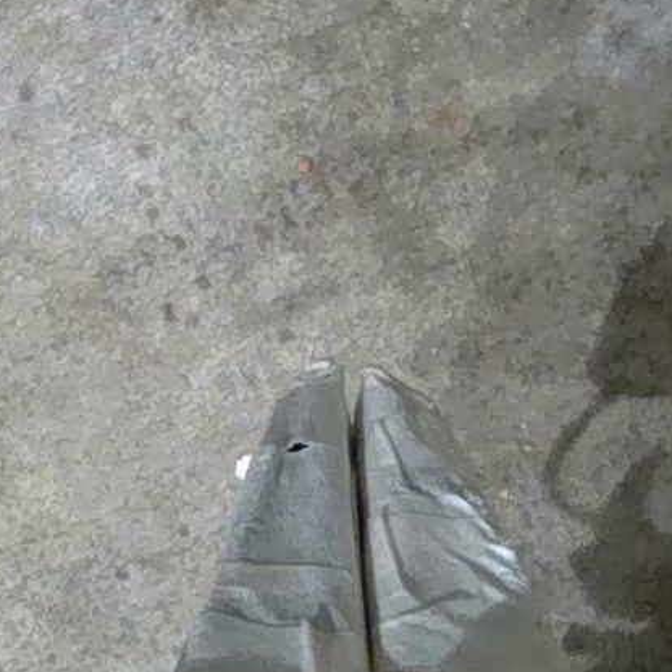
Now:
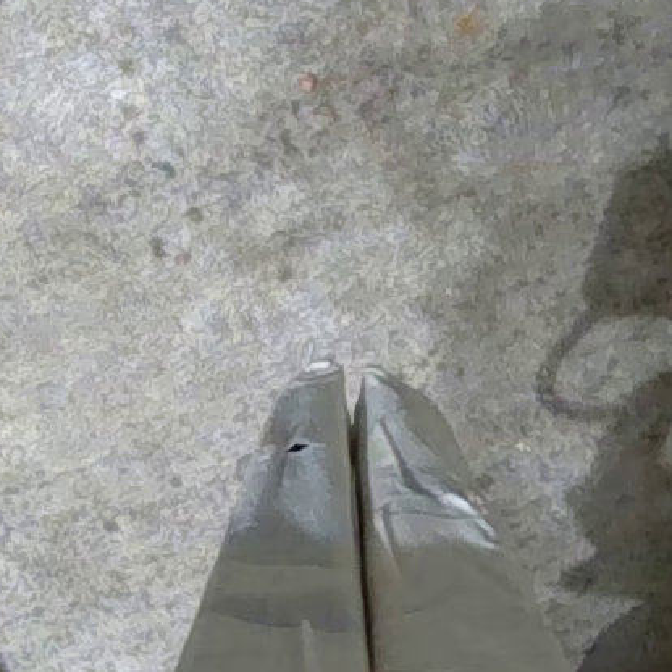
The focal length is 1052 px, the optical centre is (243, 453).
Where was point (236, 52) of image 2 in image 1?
[240, 138]
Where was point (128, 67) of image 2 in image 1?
[144, 151]
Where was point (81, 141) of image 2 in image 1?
[101, 216]
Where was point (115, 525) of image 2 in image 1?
[126, 574]
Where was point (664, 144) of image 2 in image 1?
[624, 217]
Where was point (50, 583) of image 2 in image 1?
[64, 630]
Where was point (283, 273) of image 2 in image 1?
[283, 335]
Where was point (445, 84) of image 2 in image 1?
[426, 166]
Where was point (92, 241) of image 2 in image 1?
[109, 307]
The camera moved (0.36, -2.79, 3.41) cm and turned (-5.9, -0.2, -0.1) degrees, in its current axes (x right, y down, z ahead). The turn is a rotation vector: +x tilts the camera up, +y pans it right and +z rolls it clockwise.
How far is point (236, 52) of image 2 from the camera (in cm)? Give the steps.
Match in image 1: (240, 138)
Lens distortion: small
Without the rotation = (240, 138) rotated by (5.9, 0.2, 0.1) degrees = (244, 16)
Disparity in y = 16 − 52 = -36 px
Pixels from centre = 16 − 453 = -437 px
Depth = (focal length × move down − pixels from centre × move ahead) / disparity = (1052 × (-2.79) − (-437) × 3.41) / (-36) = (-2935.08 − (-1490.17)) / (-36) = -1444.91 / (-36) = 40.1 cm
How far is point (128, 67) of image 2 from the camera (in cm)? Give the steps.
Match in image 1: (144, 151)
Lens distortion: small
Without the rotation = (144, 151) rotated by (5.9, 0.2, 0.1) degrees = (145, 30)
Disparity in y = 30 − 67 = -37 px
Pixels from centre = 30 − 453 = -423 px
Depth = (focal length × move down − pixels from centre × move ahead) / disparity = (1052 × (-2.79) − (-423) × 3.41) / (-37) = (-2935.08 − (-1442.43)) / (-37) = -1492.65 / (-37) = 40.3 cm
